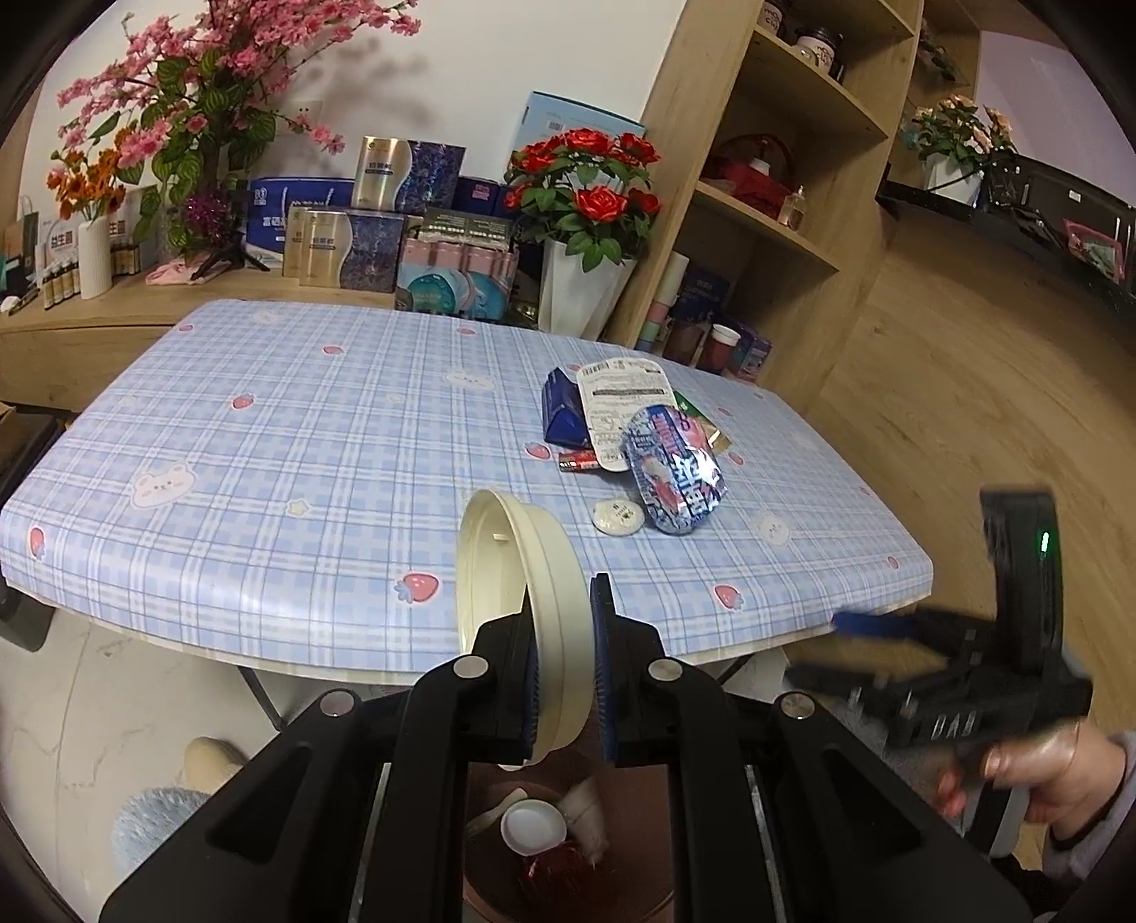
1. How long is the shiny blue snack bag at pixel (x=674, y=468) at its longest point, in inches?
5.0 inches.
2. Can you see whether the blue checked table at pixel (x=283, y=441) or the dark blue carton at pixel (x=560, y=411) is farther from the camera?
The dark blue carton.
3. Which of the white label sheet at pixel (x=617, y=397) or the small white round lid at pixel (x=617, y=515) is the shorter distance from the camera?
The small white round lid.
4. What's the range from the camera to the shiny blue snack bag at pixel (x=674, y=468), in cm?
40.8 centimeters.
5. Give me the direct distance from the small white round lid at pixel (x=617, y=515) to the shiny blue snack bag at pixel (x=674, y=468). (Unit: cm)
7.7 centimeters.
